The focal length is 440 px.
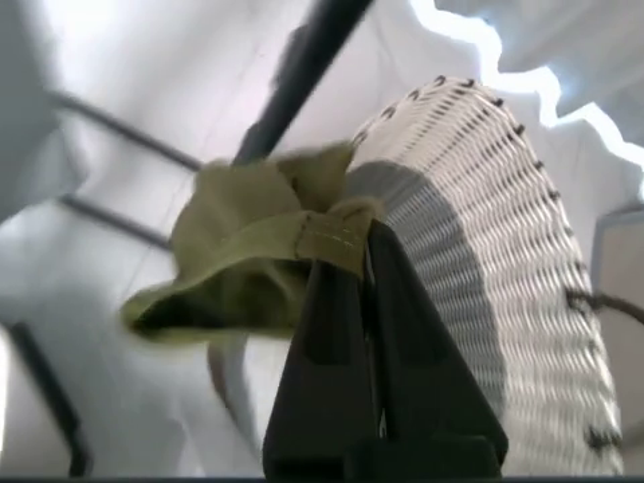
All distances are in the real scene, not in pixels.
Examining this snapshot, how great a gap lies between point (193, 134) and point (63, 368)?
0.42m

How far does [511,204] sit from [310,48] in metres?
0.32

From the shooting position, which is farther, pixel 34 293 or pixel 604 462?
pixel 34 293

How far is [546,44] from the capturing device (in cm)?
95.3

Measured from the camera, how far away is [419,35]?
0.96m

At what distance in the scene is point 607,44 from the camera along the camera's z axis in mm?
906

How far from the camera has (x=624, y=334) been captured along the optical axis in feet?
3.10

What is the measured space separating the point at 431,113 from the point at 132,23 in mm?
580

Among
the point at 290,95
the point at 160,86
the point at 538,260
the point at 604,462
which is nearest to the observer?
the point at 290,95

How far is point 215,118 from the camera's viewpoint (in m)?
0.76

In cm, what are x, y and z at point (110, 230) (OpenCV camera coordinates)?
(-33.4, -1.9, 67.6)

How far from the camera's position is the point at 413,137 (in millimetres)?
490

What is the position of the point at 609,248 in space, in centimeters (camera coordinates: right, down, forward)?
(70.0, 1.8, 104.7)

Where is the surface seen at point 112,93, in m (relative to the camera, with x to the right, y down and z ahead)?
(-0.348, -0.246, 0.707)

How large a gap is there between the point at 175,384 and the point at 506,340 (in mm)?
493

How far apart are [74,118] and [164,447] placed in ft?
1.76

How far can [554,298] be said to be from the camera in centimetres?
44.9

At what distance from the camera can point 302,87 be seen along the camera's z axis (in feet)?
0.96

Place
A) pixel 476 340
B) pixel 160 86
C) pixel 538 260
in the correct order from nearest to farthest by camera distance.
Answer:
pixel 538 260
pixel 476 340
pixel 160 86

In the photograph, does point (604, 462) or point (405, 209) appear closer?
point (604, 462)

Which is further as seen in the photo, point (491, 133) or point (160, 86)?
point (160, 86)

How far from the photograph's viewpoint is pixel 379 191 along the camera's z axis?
1.965 ft

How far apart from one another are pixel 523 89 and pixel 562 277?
2.603 ft
